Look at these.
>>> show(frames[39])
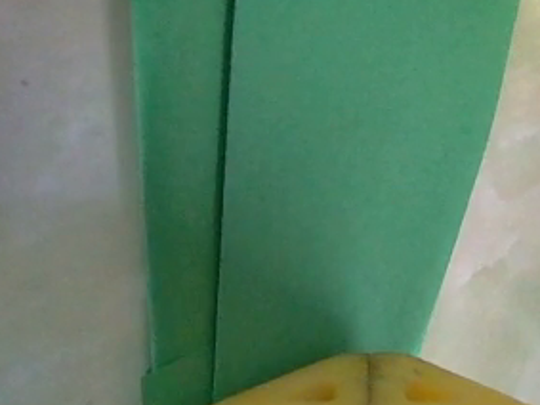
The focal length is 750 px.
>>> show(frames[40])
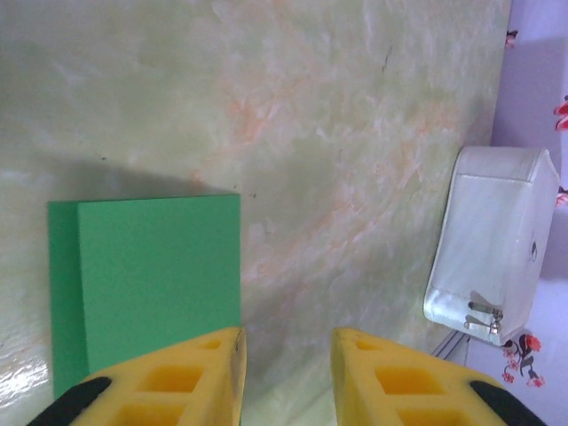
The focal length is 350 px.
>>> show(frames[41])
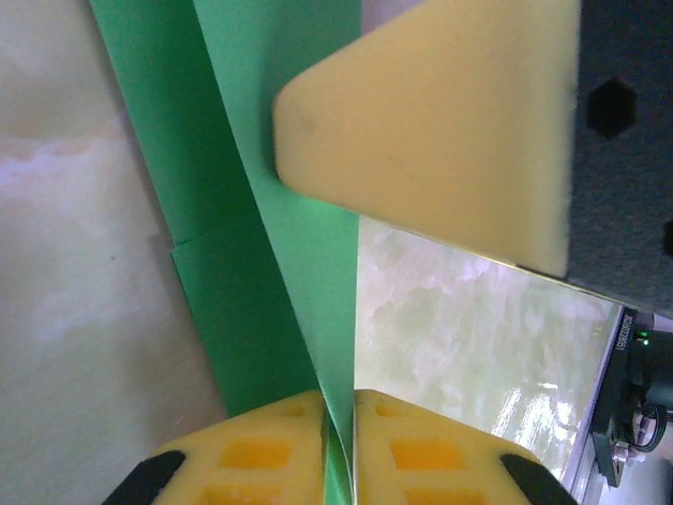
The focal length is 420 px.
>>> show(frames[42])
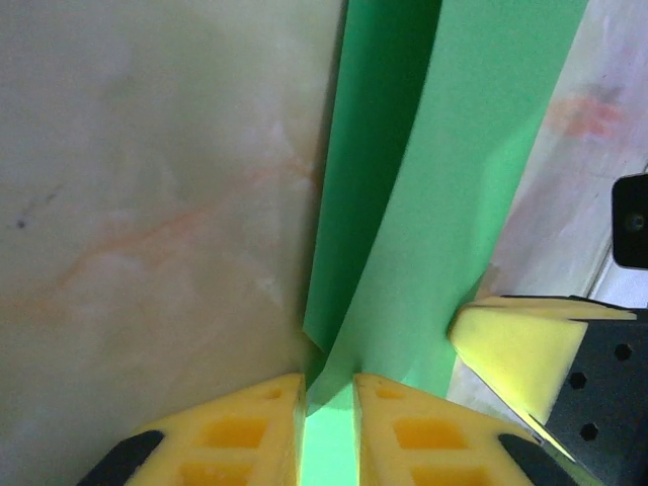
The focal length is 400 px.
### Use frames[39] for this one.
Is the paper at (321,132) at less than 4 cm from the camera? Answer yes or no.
no

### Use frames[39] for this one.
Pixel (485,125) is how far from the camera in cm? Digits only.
10.1

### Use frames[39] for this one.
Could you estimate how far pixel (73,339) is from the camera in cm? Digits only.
7.3

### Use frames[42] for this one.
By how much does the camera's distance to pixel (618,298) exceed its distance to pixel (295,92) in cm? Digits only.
30.8

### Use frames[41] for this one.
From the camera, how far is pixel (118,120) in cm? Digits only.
6.9

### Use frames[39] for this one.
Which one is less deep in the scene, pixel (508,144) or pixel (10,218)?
pixel (10,218)

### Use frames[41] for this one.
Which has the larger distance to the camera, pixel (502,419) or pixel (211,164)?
pixel (502,419)

